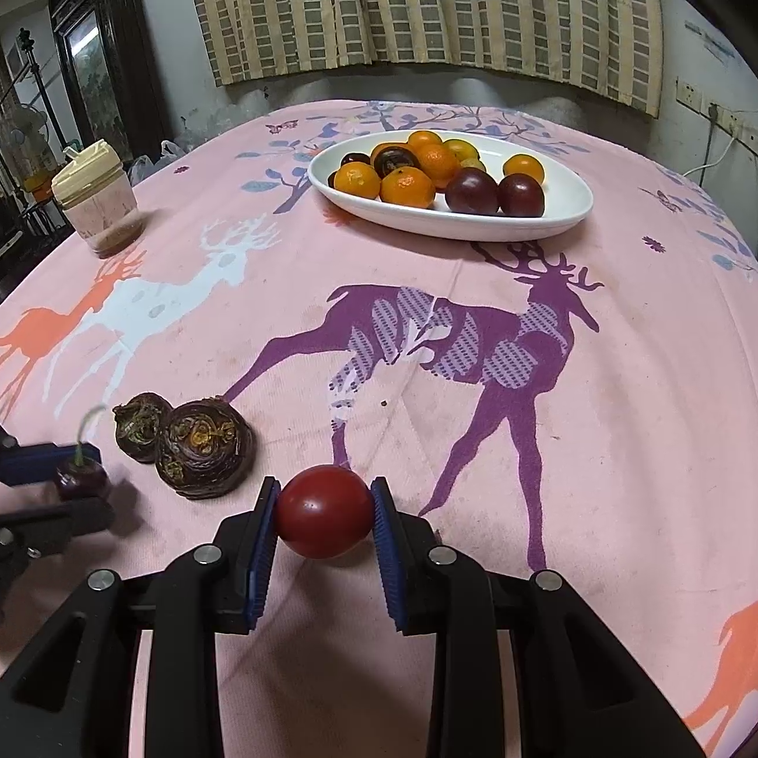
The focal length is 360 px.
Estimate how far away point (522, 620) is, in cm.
6.1
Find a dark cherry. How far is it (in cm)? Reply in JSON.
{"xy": [519, 190], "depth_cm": 20.0}
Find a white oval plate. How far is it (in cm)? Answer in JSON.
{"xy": [568, 196], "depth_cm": 22.8}
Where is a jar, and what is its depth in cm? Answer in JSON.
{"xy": [91, 188], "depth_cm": 25.6}
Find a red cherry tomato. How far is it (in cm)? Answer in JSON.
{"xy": [325, 509], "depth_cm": 10.3}
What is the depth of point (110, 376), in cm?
20.5
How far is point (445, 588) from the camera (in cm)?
6.9
